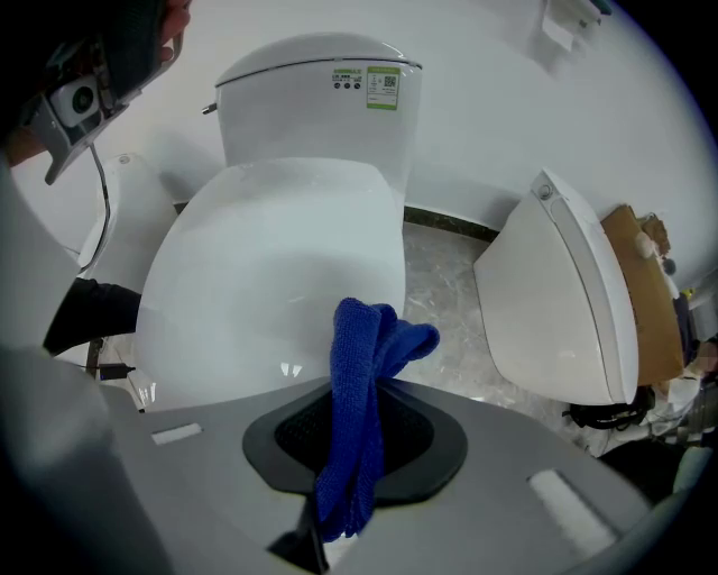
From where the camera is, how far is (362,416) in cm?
7.6

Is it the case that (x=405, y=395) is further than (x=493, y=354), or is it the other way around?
(x=493, y=354)

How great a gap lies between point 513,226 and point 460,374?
1.834ft

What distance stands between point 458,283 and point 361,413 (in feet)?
2.44

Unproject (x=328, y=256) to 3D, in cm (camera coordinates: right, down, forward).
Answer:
(-3.5, -3.7, 17.6)

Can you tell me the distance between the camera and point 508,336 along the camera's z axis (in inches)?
18.82

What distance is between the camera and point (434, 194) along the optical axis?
63.2cm

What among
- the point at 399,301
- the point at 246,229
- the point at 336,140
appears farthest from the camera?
the point at 336,140

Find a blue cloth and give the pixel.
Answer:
(366,393)

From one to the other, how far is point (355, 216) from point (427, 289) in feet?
1.83

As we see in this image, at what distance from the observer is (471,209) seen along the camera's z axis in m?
0.65

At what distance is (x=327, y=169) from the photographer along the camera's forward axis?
0.21 metres

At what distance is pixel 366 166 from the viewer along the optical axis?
0.697 ft

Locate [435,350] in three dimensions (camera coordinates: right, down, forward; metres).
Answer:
(0.271, 0.213, 0.568)

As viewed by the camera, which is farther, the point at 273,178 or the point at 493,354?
the point at 493,354

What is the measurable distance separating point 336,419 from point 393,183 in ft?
1.17

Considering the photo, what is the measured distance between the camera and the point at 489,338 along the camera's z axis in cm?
57.3

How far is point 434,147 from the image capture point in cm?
46.2
